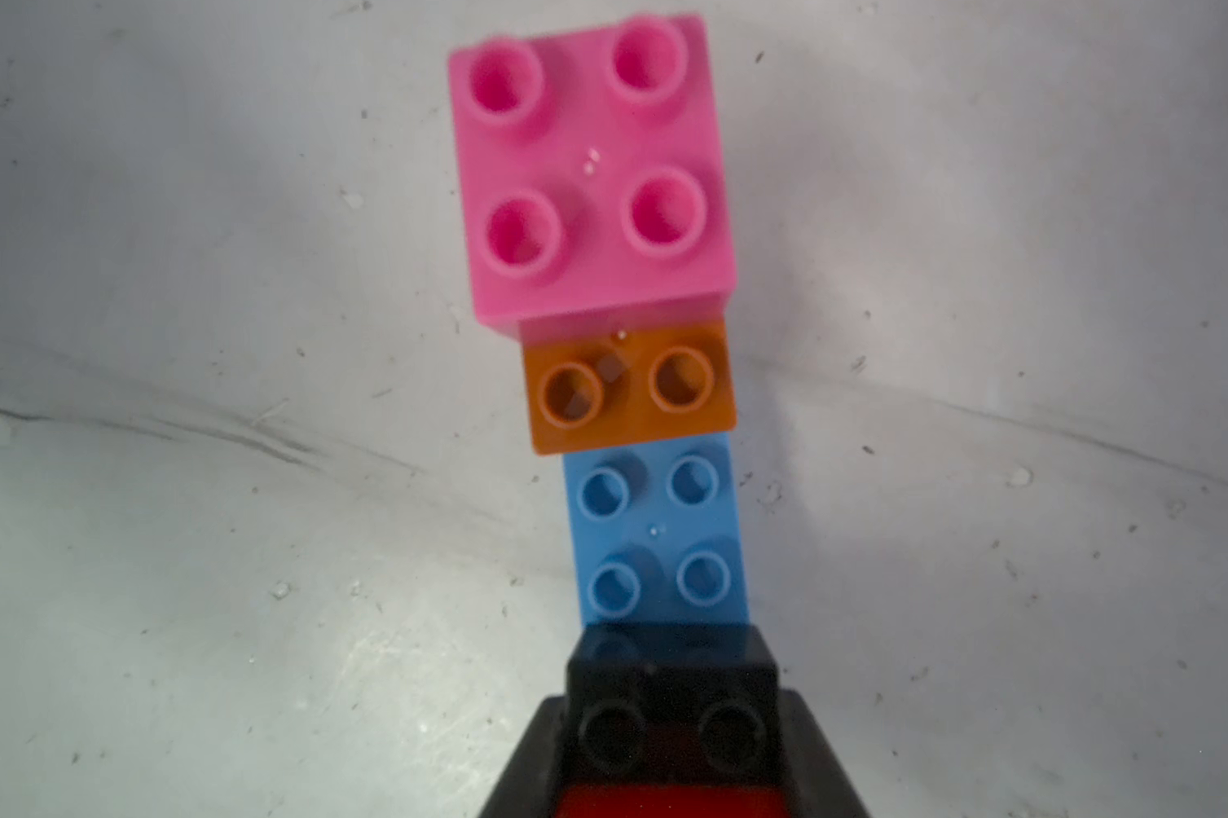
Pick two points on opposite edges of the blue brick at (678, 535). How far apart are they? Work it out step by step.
Real span ~ 3.0 cm
Edges: (573, 548), (739, 528)
Span in pixels = sqrt((739 - 573)**2 + (548 - 528)**2) = 167 px
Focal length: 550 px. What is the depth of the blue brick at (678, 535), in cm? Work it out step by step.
Distance from the camera = focal length * real span / span in pixels = 550 * 3.0 / 167 = 9.9 cm
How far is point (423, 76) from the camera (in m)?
0.12
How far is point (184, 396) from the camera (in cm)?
12.5
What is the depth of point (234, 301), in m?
0.12
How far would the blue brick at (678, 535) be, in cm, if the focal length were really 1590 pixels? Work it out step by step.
Distance from the camera = focal length * real span / span in pixels = 1590 * 3.0 / 167 = 28.6 cm
